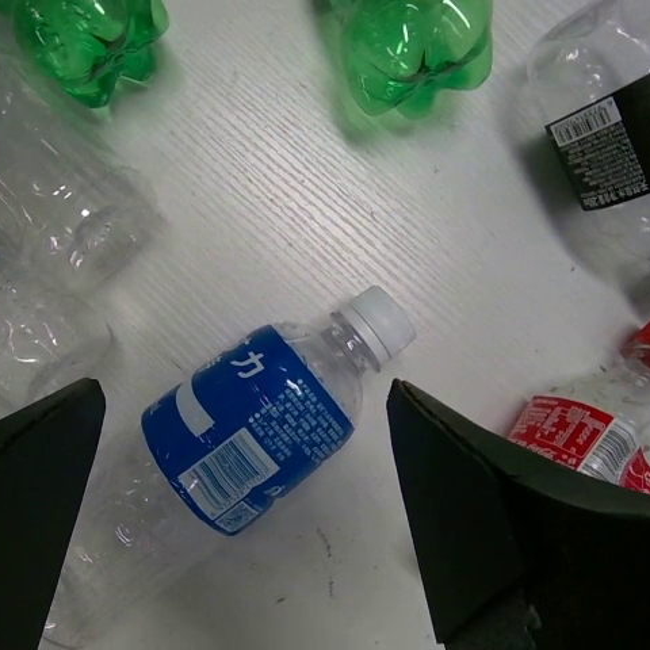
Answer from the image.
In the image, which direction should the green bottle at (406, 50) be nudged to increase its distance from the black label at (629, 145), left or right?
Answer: Left.
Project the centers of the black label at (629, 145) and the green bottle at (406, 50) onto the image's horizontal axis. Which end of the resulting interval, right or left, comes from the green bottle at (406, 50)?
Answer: Left.
